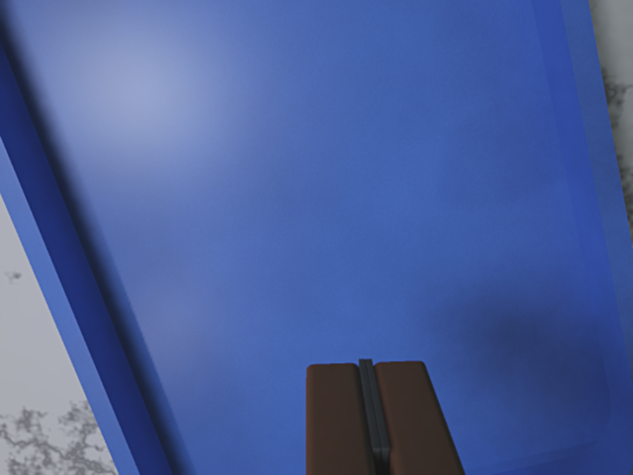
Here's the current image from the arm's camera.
How far does the surface at (556, 143) lie from the point of view of this shot? Roughly is fine. Tell me briefly. Around 19 cm.
Which is the more faraway one, the surface at (21, 327) or the surface at (611, 288)? Tell me briefly. The surface at (21, 327) lies farther out.
Estimate the distance that separates the tray at (323, 220) and the surface at (611, 288). Roughly is fine. Tell me briefly. roughly 10 cm
How far away from the viewer does the surface at (341, 335) sit? Roughly is fine. Tell me briefly. Its depth is about 21 cm.
Tell me the distance between the surface at (556, 143) and the surface at (341, 335). Roughly is fine. Tell me briefly. The distance is about 10 cm.
Report the point-to-point distance between the surface at (21, 327) and the surface at (141, 253). Roughly is fine. Tell me briefly. Close to 6 cm.
